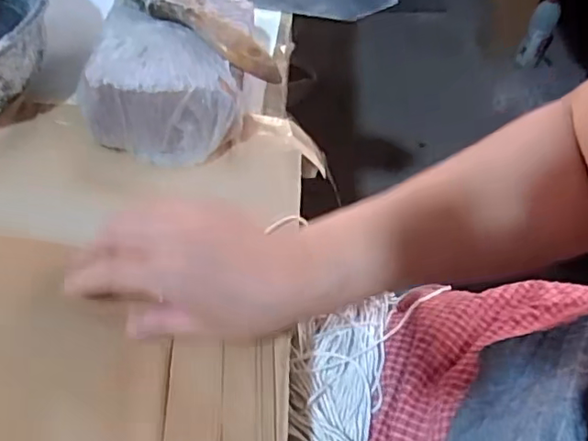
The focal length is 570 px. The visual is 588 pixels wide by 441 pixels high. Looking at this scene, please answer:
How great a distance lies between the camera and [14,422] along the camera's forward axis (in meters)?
0.29

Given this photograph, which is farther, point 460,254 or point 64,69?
point 64,69

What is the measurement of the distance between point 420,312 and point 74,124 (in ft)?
1.03

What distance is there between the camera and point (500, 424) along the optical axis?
0.30 metres

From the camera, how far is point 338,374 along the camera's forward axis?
0.41m

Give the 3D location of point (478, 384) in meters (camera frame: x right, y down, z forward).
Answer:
(0.109, 0.099, 0.338)

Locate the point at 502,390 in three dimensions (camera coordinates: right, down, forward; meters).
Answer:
(0.117, 0.097, 0.322)

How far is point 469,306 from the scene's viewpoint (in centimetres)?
44.4

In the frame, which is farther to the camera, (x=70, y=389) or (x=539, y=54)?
(x=539, y=54)

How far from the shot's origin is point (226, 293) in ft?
1.05

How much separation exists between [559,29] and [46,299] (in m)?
1.57

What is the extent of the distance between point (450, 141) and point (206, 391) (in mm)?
1389

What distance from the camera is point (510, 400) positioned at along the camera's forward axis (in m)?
0.31

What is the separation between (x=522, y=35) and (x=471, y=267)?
1.47m

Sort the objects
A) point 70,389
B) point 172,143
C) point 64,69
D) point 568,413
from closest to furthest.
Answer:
point 568,413 → point 70,389 → point 172,143 → point 64,69

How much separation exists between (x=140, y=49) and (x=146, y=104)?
53 millimetres

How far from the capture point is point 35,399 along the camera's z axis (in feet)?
0.98

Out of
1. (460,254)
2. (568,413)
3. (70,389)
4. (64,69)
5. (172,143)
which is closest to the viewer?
(568,413)

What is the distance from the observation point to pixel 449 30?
189.4 cm

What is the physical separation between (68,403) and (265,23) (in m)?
0.41

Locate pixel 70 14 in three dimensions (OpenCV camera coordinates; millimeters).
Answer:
(-218, -197, 568)

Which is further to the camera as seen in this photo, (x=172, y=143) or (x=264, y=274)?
(x=172, y=143)

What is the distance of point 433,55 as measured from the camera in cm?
187.0
